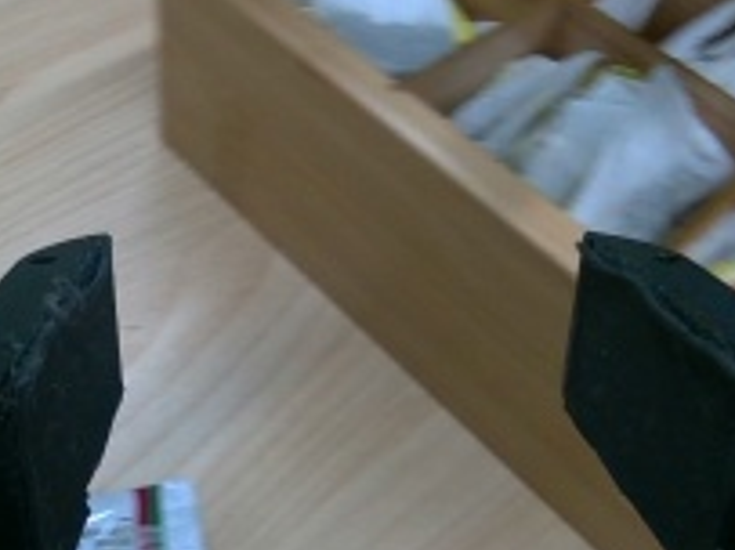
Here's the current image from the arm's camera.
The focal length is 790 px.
please estimate depth for the point at <353, 428>
=> 21.3 centimeters
Tell me: the point at <696, 30> or the point at <204, 417>, which is nearer the camera?
=> the point at <204, 417>
Checking: how far is the point at <570, 522> from my camera right now?
=> 20.8 centimeters
Give me the direct distance from the point at <353, 428> to the point at <508, 9>.
=> 12.7 centimeters
Which of the point at <512, 197> or the point at <617, 269> is the shorter distance from the camera?
=> the point at <617, 269>
I'm wondering how far the point at <512, 197> is from the point at <204, 417>.
=> 9.8 centimeters
Estimate the camera's range to the point at <508, 9>.
=> 23.3 centimeters
